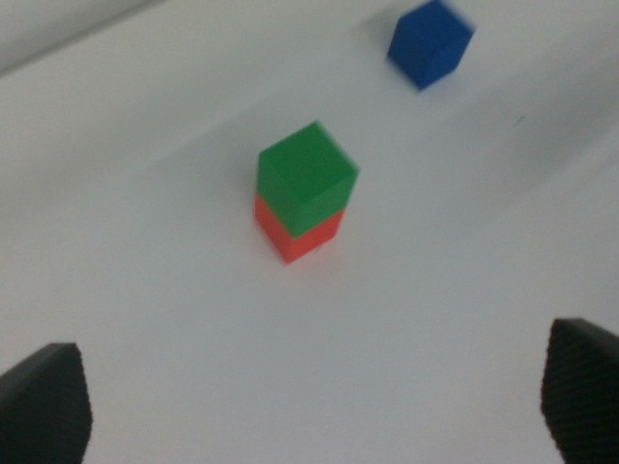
The green cube seen at [307, 178] lies ahead of the gripper tips, along the gripper axis, by 276 mm.
The camera sees the red cube seen at [295, 235] at a depth of 420 mm.
